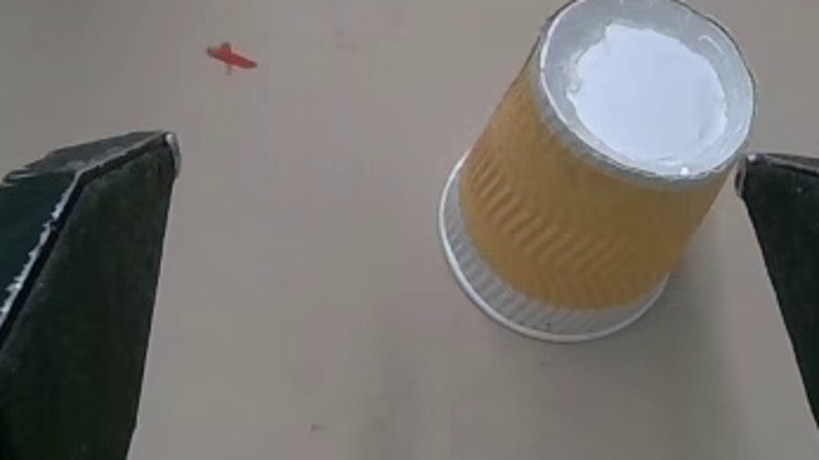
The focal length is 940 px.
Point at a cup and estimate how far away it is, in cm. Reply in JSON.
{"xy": [593, 173], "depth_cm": 21.3}
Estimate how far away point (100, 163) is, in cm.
8.0
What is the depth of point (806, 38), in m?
0.333
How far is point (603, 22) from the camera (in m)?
0.228
